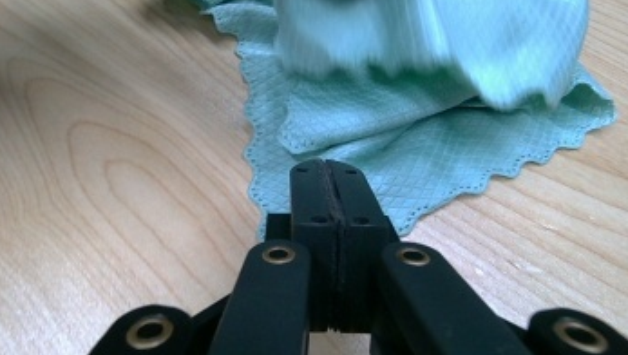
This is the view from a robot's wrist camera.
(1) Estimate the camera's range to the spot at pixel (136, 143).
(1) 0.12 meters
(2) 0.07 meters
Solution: 1
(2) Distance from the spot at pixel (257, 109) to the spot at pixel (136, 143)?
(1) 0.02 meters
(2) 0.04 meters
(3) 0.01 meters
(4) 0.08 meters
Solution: 2
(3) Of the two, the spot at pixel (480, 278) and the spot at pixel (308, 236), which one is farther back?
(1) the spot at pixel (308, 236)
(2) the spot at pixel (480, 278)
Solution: 2
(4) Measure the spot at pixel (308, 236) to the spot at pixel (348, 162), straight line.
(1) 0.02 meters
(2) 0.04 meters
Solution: 2
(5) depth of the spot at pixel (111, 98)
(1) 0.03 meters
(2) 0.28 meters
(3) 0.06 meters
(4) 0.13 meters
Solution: 4
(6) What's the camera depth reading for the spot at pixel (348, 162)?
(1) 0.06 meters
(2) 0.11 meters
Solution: 2
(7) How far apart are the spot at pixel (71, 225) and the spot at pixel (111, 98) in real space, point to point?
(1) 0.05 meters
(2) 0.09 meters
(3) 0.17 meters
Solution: 1
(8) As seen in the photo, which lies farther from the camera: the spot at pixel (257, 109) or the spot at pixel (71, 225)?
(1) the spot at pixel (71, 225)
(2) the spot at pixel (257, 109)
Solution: 2
